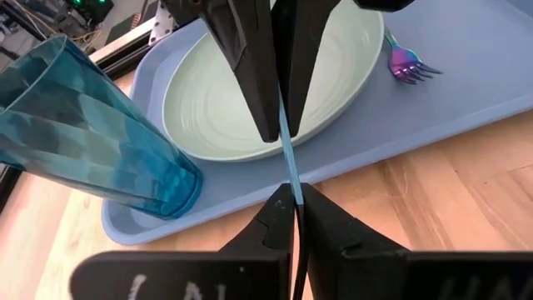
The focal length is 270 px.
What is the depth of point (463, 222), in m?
0.165
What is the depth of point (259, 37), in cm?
9.9
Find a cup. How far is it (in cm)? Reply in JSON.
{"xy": [79, 132], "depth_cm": 17.1}
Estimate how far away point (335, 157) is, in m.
0.224
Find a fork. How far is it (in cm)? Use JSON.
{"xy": [406, 63], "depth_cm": 23.7}
